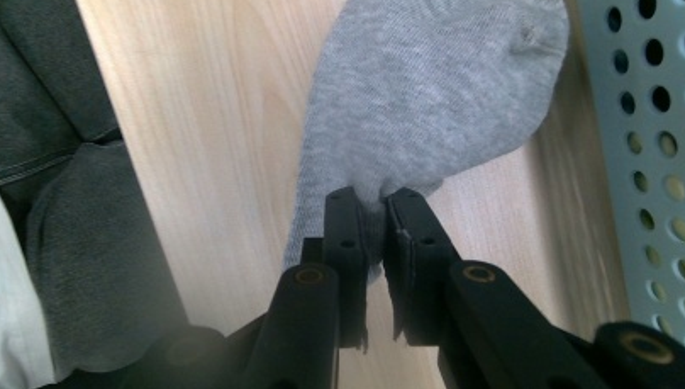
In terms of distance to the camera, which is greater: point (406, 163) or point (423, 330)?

Point (406, 163).

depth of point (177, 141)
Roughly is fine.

Approx. 17 cm.

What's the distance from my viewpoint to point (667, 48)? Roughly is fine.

Approx. 11 cm.

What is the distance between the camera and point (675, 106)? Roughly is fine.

Approx. 11 cm.

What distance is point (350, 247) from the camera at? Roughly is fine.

Approx. 8 cm.

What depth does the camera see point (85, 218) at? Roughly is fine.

Approx. 26 cm.

